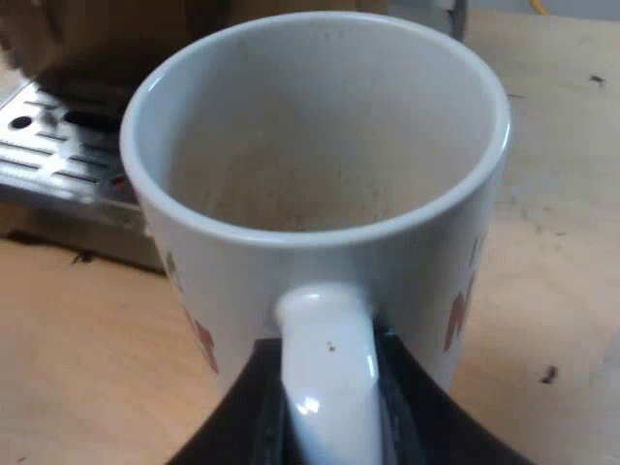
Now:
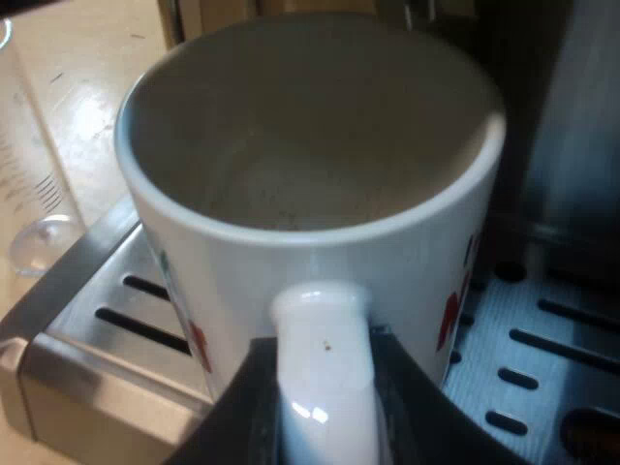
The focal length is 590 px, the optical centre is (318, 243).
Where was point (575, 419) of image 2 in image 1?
hidden
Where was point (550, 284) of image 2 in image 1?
hidden
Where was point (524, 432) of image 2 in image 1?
hidden
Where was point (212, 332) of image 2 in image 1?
moved
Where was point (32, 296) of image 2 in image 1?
out of view
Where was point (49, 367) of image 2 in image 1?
out of view
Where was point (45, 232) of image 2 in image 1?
out of view
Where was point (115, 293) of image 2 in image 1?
out of view
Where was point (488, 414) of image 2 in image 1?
hidden
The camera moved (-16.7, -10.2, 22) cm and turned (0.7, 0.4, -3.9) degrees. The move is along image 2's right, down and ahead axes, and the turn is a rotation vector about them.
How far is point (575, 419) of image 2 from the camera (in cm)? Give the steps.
In image 1: hidden, so can't triangulate
Estimated depth ≈ 17.9 cm
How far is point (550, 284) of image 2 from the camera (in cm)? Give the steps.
In image 1: hidden, so can't triangulate
Estimated depth ≈ 21.2 cm
